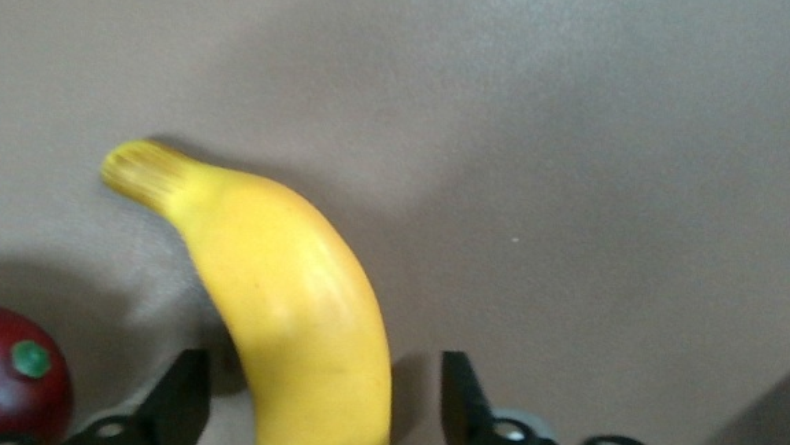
Q: How should the jaws travel relative to themselves to get to the banana near (287, 283)?
A: left: 0.7 cm, up: 4.2 cm, back: 3.0 cm
B: left: 0.7 cm, down: 4.2 cm, back: 3.0 cm
A: A
